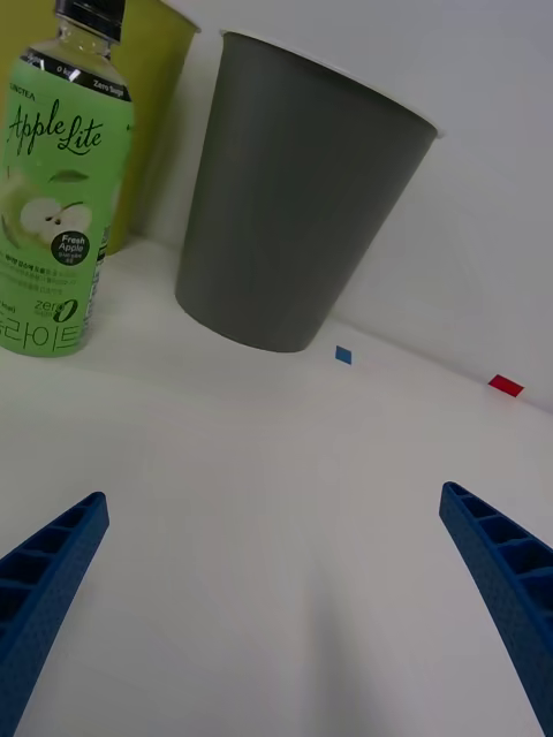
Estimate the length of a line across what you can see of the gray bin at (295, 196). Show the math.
Real span ~ 22.9 cm
Edges: (204, 325), (337, 71)
Apparent span = sqrt((337 - 204)**2 + (325 - 71)**2) = 287 px
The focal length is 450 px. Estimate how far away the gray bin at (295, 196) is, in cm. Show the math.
Distance = focal length * real span / apparent span = 450 * 22.9 / 287 = 35.9 cm
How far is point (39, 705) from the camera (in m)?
0.146
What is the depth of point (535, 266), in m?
0.541
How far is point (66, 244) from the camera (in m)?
0.258
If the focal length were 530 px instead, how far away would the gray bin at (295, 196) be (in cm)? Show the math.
Distance = focal length * real span / apparent span = 530 * 22.9 / 287 = 42.3 cm
